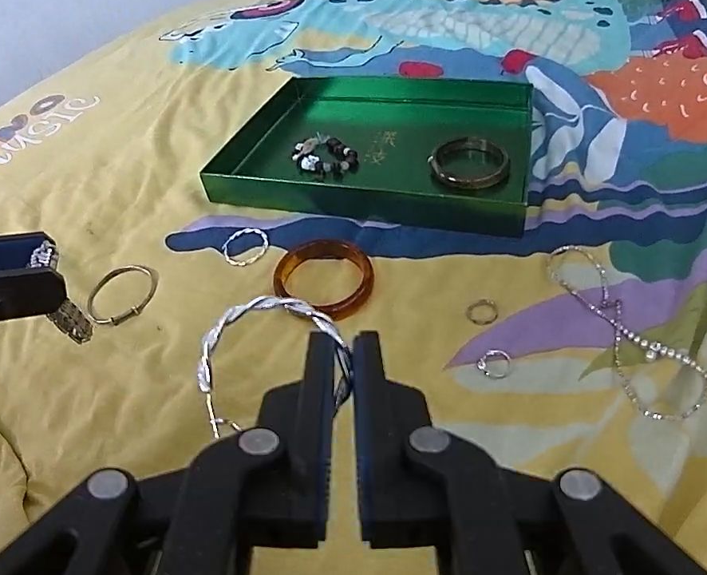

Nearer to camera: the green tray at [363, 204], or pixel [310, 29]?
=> the green tray at [363, 204]
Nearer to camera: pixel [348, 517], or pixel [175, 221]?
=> pixel [348, 517]
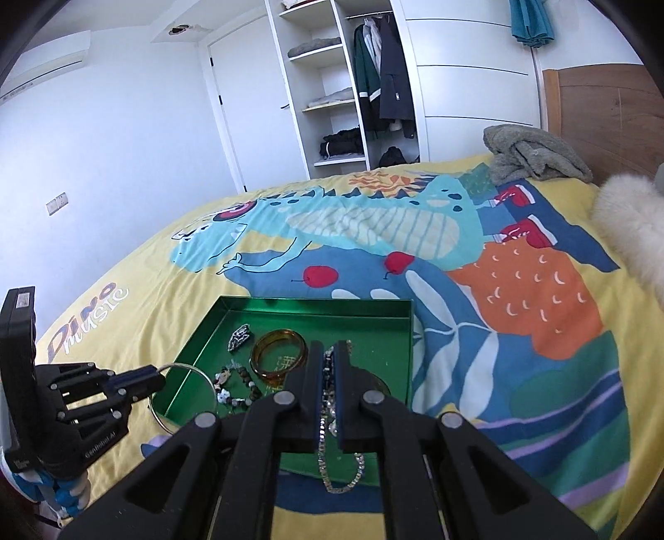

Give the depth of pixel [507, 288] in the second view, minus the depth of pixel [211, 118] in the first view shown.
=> -31.1 cm
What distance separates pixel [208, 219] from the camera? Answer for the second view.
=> approximately 93.7 cm
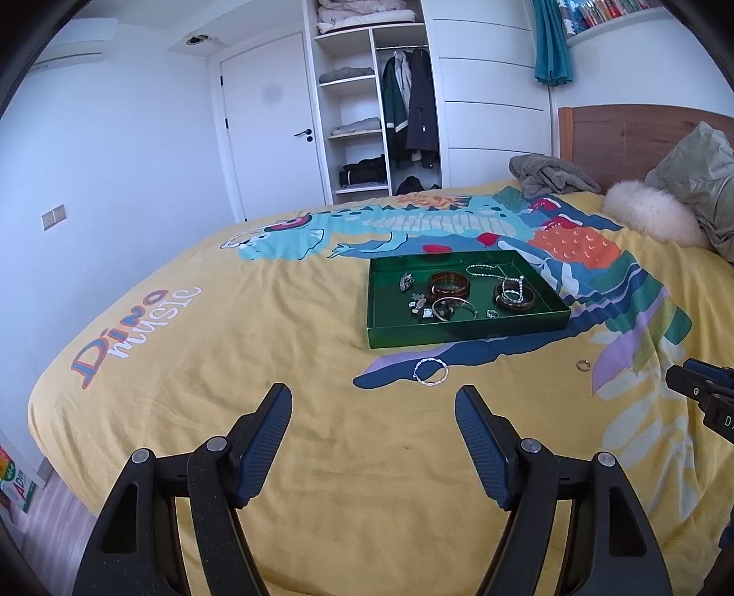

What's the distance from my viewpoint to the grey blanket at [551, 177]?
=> approximately 75.1 cm
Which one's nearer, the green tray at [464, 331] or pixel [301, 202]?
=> the green tray at [464, 331]
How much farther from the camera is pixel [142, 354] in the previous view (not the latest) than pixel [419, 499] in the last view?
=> 15.0 cm
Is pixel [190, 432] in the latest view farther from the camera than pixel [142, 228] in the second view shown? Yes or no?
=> no
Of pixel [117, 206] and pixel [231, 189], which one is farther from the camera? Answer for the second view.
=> pixel [231, 189]
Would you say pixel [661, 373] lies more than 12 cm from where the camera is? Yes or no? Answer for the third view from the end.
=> yes
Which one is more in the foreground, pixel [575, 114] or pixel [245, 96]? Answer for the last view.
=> pixel [575, 114]
